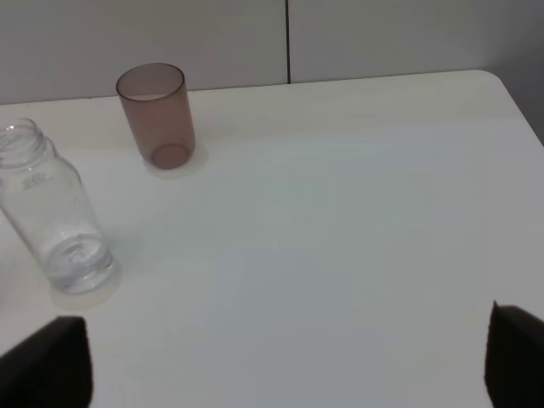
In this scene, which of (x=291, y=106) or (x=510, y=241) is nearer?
(x=510, y=241)

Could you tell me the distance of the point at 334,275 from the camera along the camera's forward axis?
46.4 centimetres

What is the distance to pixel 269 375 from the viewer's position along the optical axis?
0.400m

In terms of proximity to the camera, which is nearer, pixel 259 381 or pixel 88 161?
pixel 259 381

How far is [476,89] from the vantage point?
66.4 centimetres

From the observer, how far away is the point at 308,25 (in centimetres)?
65.0

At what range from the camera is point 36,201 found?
38.8cm

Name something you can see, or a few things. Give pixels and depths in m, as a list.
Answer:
- pinkish-mauve cup (157, 115): 0.534 m
- bottle (53, 221): 0.404 m

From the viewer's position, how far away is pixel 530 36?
0.669 meters

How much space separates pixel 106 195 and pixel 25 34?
24.9cm

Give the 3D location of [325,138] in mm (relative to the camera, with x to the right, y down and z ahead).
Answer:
(65, -83, 612)

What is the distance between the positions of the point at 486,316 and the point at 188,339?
24.7cm

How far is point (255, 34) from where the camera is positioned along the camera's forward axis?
655 mm

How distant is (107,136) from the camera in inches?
25.34

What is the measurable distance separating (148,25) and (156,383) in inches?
17.37

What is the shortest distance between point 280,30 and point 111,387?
1.514 feet

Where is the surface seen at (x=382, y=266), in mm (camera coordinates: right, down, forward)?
(102, 54, 468)
